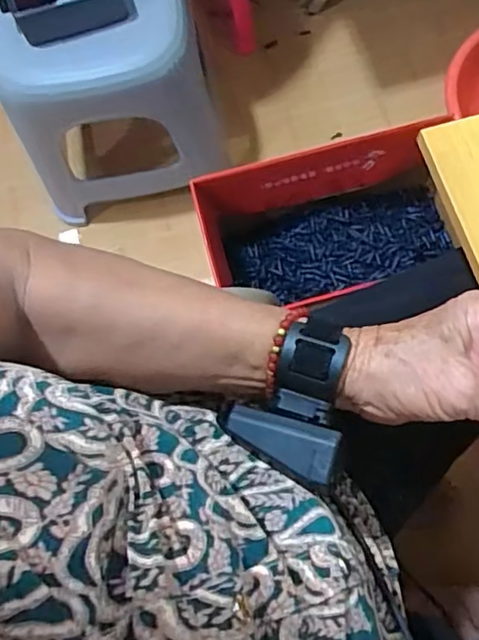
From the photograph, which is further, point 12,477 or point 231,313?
point 231,313

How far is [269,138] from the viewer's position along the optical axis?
1025mm

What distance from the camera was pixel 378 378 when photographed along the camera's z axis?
0.310m

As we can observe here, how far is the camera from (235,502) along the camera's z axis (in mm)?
301

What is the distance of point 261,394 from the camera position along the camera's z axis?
0.355 meters

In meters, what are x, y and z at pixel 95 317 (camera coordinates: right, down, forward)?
(-0.078, -0.002, 0.324)

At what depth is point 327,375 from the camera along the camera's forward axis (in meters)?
0.317

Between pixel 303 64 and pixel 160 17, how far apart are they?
0.379 m

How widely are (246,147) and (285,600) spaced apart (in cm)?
86.6

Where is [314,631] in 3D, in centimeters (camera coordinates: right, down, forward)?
(3.8, 15.3, 29.0)

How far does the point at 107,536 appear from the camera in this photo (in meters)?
0.252

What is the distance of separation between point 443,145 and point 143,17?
0.494m

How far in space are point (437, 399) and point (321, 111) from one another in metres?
0.832

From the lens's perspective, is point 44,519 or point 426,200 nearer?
point 44,519

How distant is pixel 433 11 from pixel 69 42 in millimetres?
696

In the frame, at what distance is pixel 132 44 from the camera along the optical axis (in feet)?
2.403

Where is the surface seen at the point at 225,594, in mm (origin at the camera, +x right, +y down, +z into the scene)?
(-5, 119, 260)

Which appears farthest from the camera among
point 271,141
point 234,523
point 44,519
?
point 271,141

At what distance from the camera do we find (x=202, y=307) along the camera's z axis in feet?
1.090

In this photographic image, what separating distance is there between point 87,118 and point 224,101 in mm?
308

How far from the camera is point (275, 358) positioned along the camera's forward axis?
325 mm

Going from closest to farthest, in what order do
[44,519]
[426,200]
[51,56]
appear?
[44,519]
[51,56]
[426,200]

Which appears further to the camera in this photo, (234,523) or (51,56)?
(51,56)
